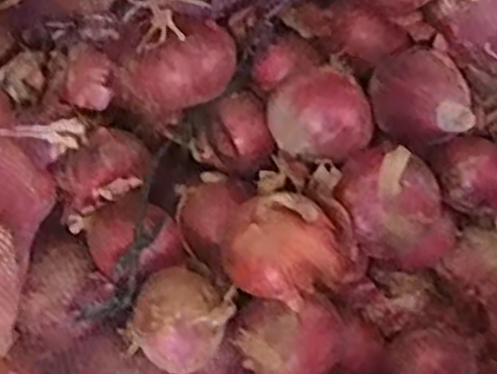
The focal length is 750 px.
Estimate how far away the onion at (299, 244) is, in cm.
59.8
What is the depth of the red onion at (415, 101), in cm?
60.7
